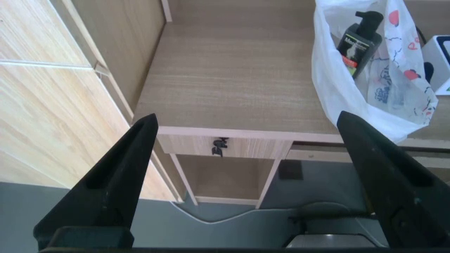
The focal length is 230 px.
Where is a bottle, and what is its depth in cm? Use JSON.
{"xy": [361, 41], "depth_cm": 42.7}
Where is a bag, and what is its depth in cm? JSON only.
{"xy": [389, 97], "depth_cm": 46.3}
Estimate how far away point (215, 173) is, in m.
1.016
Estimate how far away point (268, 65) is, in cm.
52.6
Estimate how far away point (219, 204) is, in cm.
106.5
